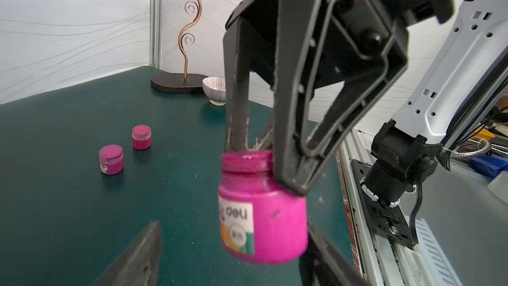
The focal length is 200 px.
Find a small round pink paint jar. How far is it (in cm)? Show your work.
Position in the image: (111, 154)
Opposite edges: (110, 145), (111, 174)
Size in pixels = √((111 − 110)² + (174 − 145)²) = 29 px
Actual size ≈ 4.4 cm
Depth = focal length × actual size ÷ size in pixels = 200 × 4.4 ÷ 29 = 30.3 cm
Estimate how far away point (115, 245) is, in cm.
24.6
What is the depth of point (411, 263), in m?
0.305
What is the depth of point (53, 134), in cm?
38.0
